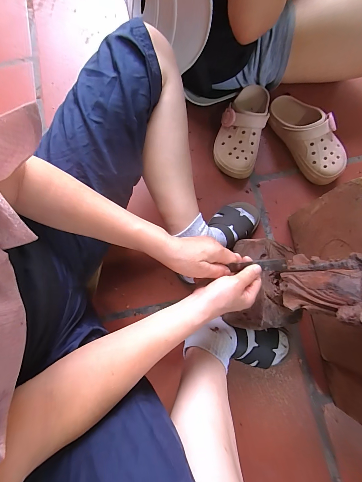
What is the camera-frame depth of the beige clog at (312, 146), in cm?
59.1
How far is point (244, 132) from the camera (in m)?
0.555
